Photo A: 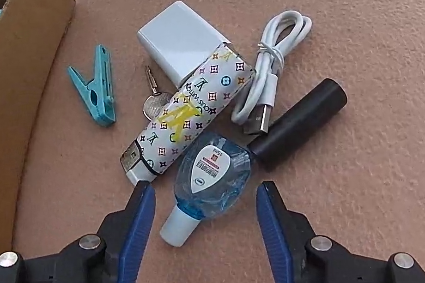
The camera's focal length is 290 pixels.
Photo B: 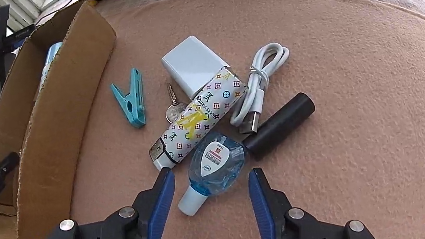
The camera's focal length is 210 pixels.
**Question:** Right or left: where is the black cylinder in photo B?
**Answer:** right

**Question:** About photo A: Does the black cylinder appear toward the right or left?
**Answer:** right

